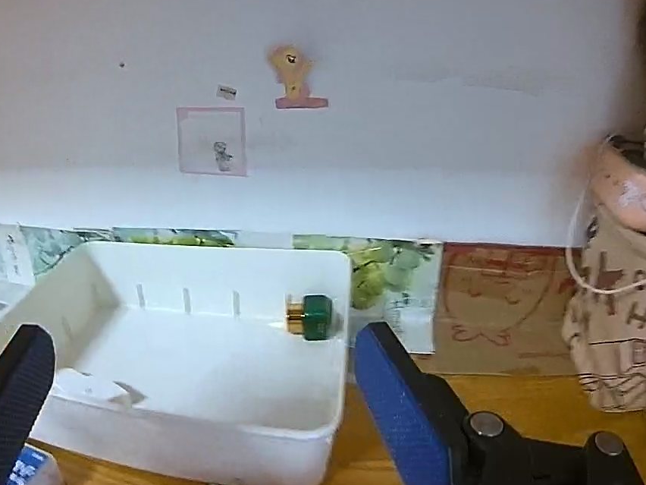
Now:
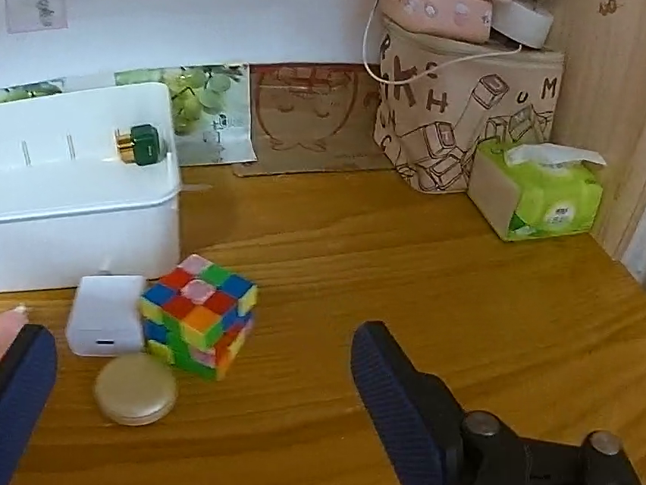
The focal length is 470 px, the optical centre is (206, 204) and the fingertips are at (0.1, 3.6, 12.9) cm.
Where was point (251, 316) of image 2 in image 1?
out of view
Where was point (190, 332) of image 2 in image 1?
out of view
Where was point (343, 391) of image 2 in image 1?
out of view
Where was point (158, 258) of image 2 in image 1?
[298, 482]
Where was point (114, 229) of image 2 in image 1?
[256, 449]
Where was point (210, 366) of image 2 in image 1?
out of view
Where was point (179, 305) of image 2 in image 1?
out of view
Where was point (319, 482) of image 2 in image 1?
out of view
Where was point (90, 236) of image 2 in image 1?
[230, 446]
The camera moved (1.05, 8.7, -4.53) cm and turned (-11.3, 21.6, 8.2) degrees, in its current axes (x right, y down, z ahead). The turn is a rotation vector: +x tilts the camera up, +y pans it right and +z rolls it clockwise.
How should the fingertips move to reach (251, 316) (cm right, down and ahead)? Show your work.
Same point in image 1: out of view, so can't triangulate
Depth ≈ 32.2 cm
Right of the camera ≈ 3.1 cm
Down from the camera ≈ 7.9 cm
Offset = (right, down, depth) − fingertips = (3.1, 7.9, 32.2) − (0.1, 3.6, 12.9) = (3.0, 4.3, 19.3) cm
Between the fingers? no
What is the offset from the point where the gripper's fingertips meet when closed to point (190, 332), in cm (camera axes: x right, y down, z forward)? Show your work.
Same point in image 1: out of view, so can't triangulate
Depth ≈ 28.1 cm
Right of the camera ≈ -1.0 cm
Down from the camera ≈ 7.9 cm
Offset = (right, down, depth) − fingertips = (-1.0, 7.9, 28.1) − (0.1, 3.6, 12.9) = (-1.1, 4.3, 15.2) cm
Between the fingers? no
